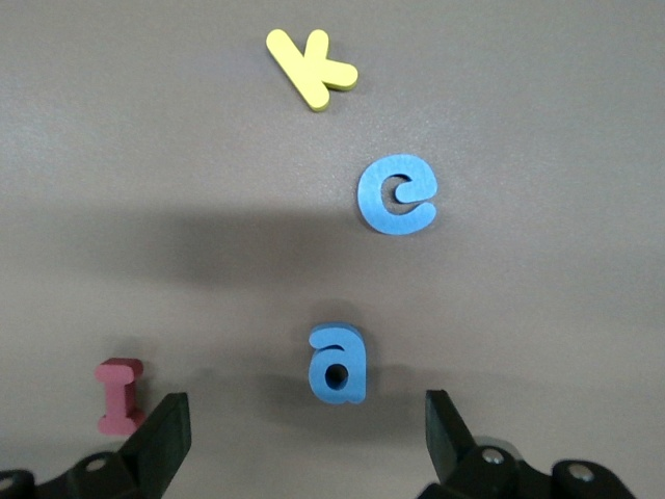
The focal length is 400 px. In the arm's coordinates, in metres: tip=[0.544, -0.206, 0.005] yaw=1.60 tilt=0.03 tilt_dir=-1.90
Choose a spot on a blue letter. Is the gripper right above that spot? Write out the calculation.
Blue letter: pixel (421, 186)
Spot straight below the gripper: (309, 387)
Gap right in the picture ≈ 0.044 m
Gap up in the picture ≈ 0.085 m
Picture right, in the arm's axes = (cos(yaw), sin(yaw)) = (cos(1.60), sin(1.60)) = (-0.029, 1.000)
Picture up, in the arm's axes = (-sin(yaw), cos(yaw)) = (-1.000, -0.029)
Move = gap right * picture right + gap up * picture up = 0.044 * (-0.029, 1.000) + 0.085 * (-1.000, -0.029) = (-0.086, 0.042) m
Goal = tip + move = (0.544, -0.206) + (-0.086, 0.042) = (0.458, -0.164) m
Length of the move = sqrt((-0.086)^2 + 0.042^2) = 0.096 m
Lined up (within 0.02 m)? 0.096 >= 0.02, so no
